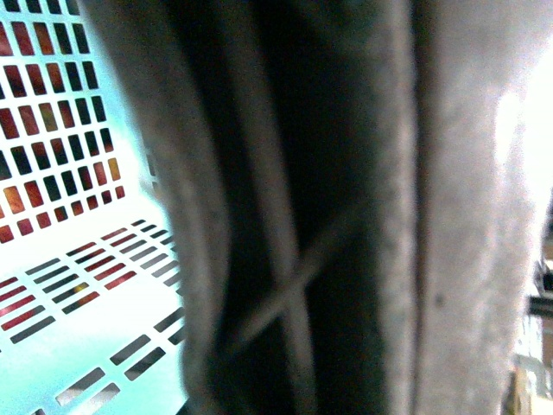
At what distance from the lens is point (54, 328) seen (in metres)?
0.22

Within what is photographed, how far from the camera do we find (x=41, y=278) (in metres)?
0.26

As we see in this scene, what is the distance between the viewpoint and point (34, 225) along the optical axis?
0.27 metres
